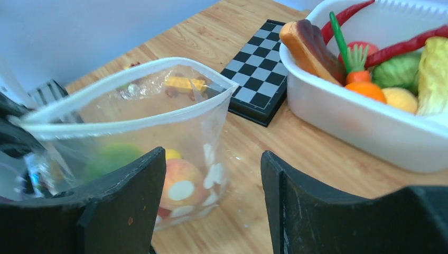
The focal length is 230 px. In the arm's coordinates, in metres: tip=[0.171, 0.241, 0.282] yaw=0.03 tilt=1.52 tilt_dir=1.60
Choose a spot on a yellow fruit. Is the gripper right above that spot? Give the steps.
Yellow fruit: pixel (400, 98)
Going straight down, the gripper lands at: (240, 236)
Error right in the image: about 0.287 m
Error up in the image: about 0.189 m
Image right, in the arm's axes = (cos(yaw), sin(yaw)) = (cos(0.03), sin(0.03)) = (1.000, 0.030)
Image up, in the arm's axes = (-sin(yaw), cos(yaw)) = (-0.030, 1.000)
Move = error right * image right + error up * image up = 0.287 * (1.000, 0.030) + 0.189 * (-0.030, 1.000) = (0.281, 0.198) m
Target = tip + move = (0.171, 0.241) + (0.281, 0.198) = (0.452, 0.439) m
Length of the move = sqrt(0.281^2 + 0.198^2) = 0.344 m
Lined up (within 0.02 m)? 0.344 >= 0.02, so no
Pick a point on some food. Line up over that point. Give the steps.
Food: pixel (395, 73)
Going straight down, the gripper lands at: (240, 236)
Error right in the image: about 0.304 m
Error up in the image: about 0.247 m
Image right, in the arm's axes = (cos(yaw), sin(yaw)) = (cos(0.03), sin(0.03)) = (1.000, 0.030)
Image up, in the arm's axes = (-sin(yaw), cos(yaw)) = (-0.030, 1.000)
Move = error right * image right + error up * image up = 0.304 * (1.000, 0.030) + 0.247 * (-0.030, 1.000) = (0.297, 0.256) m
Target = tip + move = (0.171, 0.241) + (0.297, 0.256) = (0.468, 0.497) m
Length of the move = sqrt(0.297^2 + 0.256^2) = 0.392 m
Lined up to begin with (within 0.02 m)? 0.392 >= 0.02, so no
